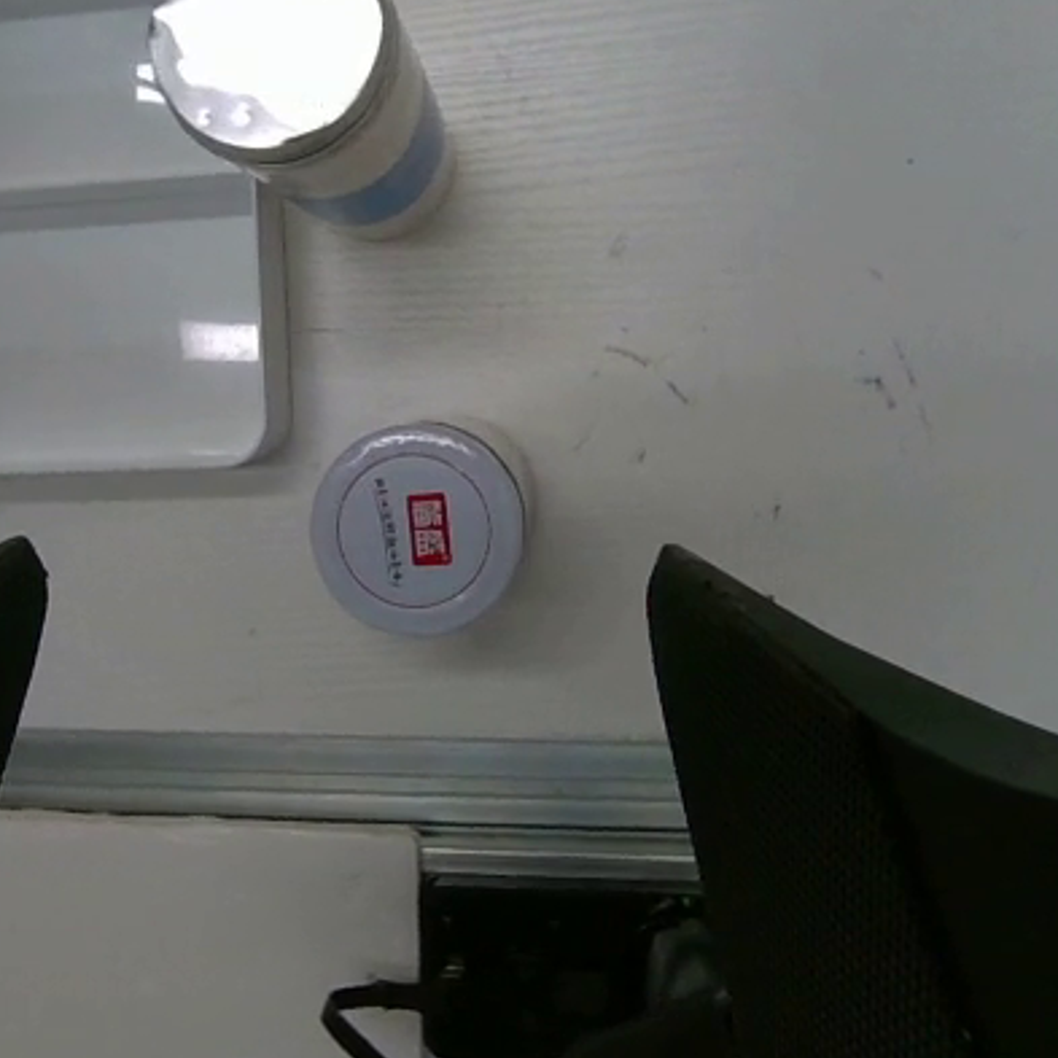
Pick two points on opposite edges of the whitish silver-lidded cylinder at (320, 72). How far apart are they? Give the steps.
Actual size: about 5.6 cm
Opposite edges: (188, 132), (404, 35)
Size in the image = sqrt((404 - 188)^2 + (132 - 35)^2) = 237 px
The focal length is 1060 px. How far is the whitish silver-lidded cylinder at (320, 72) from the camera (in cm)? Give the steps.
Depth = focal length * actual size / size in the image = 1060 * 5.6 / 237 = 25.0 cm
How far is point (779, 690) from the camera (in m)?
0.099
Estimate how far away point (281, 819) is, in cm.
41.4
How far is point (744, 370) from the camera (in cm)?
37.4
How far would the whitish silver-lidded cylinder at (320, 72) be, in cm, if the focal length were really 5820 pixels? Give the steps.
Depth = focal length * actual size / size in the image = 5820 * 5.6 / 237 = 137.5 cm
